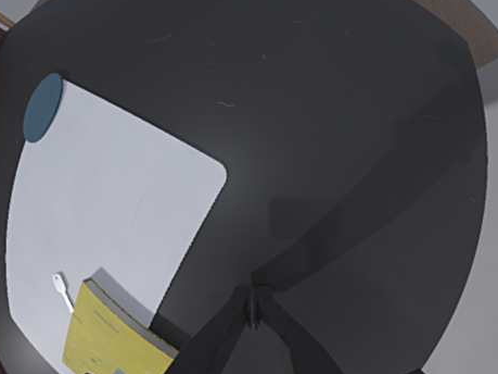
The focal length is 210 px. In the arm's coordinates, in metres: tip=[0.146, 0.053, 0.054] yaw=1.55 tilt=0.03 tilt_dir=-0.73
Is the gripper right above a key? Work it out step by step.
Key: at (62, 288)
Going straight down, the gripper lands at: (252, 292)
Gap right in the image ≈ -0.197 m
Gap up in the image ≈ -0.021 m
Image right, in the arm's axes = (cos(yaw), sin(yaw)) = (cos(1.55), sin(1.55)) = (0.021, 1.000)
Image up, in the arm's axes = (-sin(yaw), cos(yaw)) = (-1.000, 0.021)
Move = gap right × image right + gap up × image up = -0.197 × (0.021, 1.000) + (-0.021) × (-1.000, 0.021) = (0.017, -0.197) m
Goal = tip + move = (0.146, 0.053) + (0.017, -0.197) = (0.163, -0.144) m
Length of the move = √(0.017² + (-0.197)²) = 0.198 m
Lined up (within 0.02 m)? 0.198 ≥ 0.02, so no
